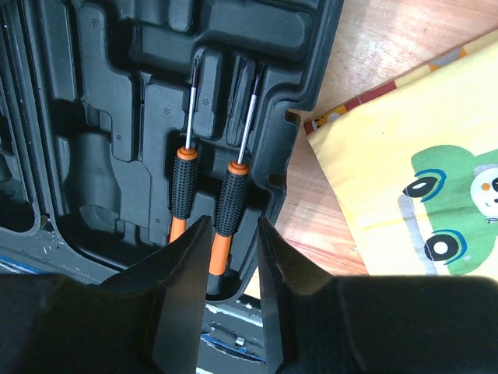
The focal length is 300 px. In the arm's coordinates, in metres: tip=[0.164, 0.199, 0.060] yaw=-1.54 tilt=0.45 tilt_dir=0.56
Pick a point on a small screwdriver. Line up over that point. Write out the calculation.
Small screwdriver: pixel (230, 202)
Where the gripper would land: (244, 201)
Error right in the image ≈ -0.007 m
Error up in the image ≈ 0.000 m
Image right, in the arm's axes = (cos(yaw), sin(yaw)) = (cos(-1.54), sin(-1.54)) = (0.031, -1.000)
Image up, in the arm's axes = (-sin(yaw), cos(yaw)) = (1.000, 0.031)
Move = error right × image right + error up × image up = -0.007 × (0.031, -1.000) + 0.000 × (1.000, 0.031) = (0.000, 0.007) m
Target = tip + move = (0.164, 0.199) + (0.000, 0.007) = (0.164, 0.206) m
Length of the move = √(0.000² + 0.007²) = 0.007 m
Lined up to begin with (within 0.02 m)? 0.007 < 0.02, so yes
